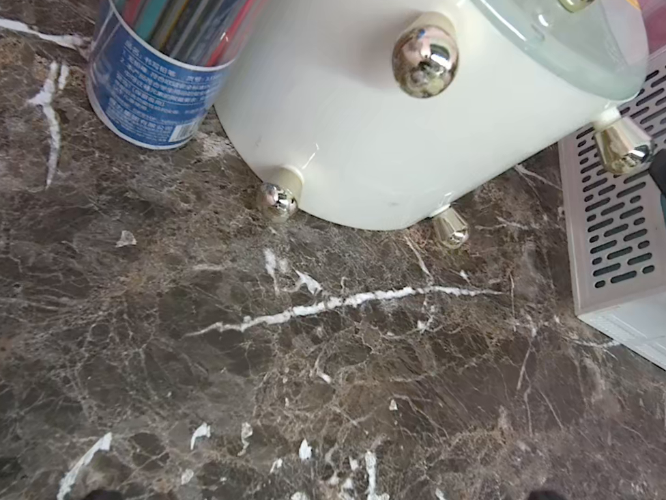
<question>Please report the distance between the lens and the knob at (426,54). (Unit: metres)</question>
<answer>Estimated at 0.161 m.</answer>
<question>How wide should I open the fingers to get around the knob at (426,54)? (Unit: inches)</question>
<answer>About 0.9 in, judging by the image.</answer>
